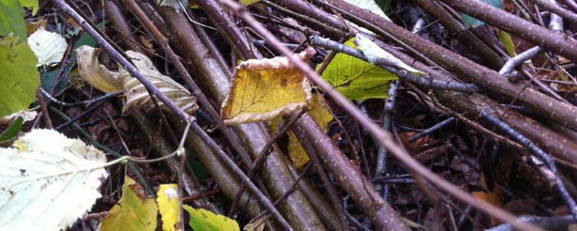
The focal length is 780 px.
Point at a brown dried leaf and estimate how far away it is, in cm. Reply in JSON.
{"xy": [265, 90], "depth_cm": 52.6}
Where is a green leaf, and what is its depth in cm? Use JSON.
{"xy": [357, 77], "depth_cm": 59.2}
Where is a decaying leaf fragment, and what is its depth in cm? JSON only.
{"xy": [132, 83], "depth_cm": 62.9}
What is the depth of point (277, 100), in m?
0.528
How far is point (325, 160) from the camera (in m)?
0.567
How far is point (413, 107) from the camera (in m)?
0.667
